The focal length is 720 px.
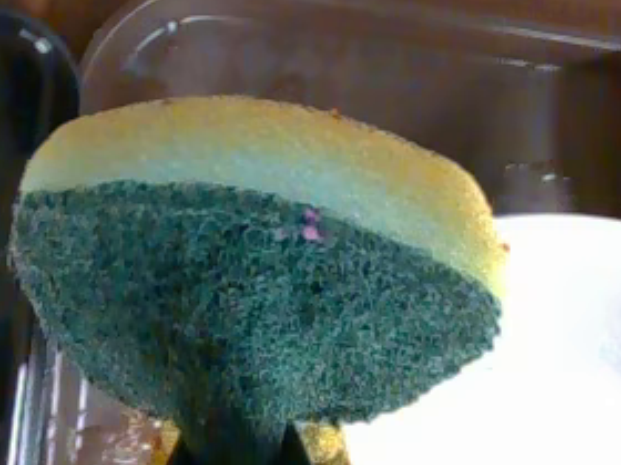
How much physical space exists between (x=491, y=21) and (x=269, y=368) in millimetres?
225

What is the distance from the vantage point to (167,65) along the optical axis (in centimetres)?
24.4

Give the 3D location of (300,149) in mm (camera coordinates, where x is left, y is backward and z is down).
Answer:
(1, -78, -9)

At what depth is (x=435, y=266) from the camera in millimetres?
79

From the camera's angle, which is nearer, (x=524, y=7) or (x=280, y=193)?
(x=280, y=193)

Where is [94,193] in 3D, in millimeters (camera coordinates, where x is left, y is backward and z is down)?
(22, -72, -4)

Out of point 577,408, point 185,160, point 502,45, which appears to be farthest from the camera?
point 502,45

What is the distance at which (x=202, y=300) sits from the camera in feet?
0.250

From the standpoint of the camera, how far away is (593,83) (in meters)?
0.296

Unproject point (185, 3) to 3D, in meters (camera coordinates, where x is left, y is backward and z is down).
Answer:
(0.042, -0.234, -0.076)

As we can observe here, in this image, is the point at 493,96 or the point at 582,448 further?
the point at 493,96

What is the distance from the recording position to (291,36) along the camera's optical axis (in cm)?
25.5

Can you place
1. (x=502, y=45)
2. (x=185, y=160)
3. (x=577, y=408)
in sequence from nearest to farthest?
(x=185, y=160)
(x=577, y=408)
(x=502, y=45)

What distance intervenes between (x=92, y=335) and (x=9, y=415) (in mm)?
215

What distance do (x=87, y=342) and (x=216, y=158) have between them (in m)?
0.026

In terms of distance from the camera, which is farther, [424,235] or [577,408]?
[577,408]

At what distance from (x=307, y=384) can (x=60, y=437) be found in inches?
8.42

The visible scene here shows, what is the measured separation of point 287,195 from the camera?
0.074 m

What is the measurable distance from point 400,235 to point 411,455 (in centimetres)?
18.2

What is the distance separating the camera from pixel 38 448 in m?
0.263

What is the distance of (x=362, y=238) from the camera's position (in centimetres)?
7.5

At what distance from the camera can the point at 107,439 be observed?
0.280m

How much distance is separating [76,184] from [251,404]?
31 mm
